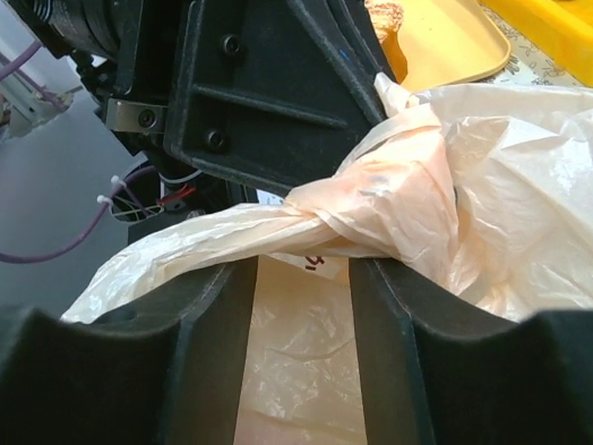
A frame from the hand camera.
<question>Suppose someone pokes the yellow tray near <453, 43> so it slides left in the picture; does it go toward the centre or away from the centre of the frame?
A: away from the centre
B: toward the centre</question>
<answer>B: toward the centre</answer>
<question>To fix the centring error on the yellow tray near <453, 43>, should the camera be rotated right or left?
A: left
B: right</question>
<answer>B: right</answer>
